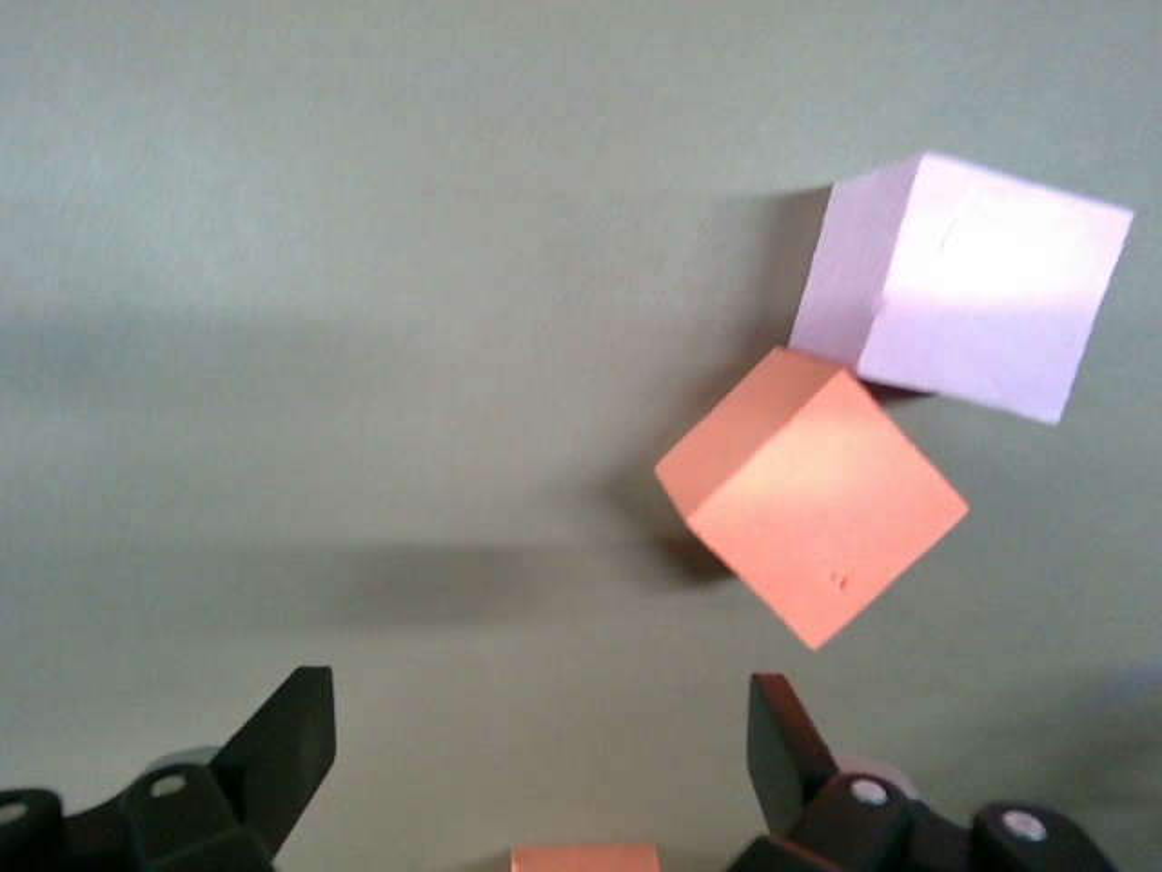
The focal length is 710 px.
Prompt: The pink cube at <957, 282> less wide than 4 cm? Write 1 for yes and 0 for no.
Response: 0

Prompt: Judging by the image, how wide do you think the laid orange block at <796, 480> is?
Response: 7.8 cm

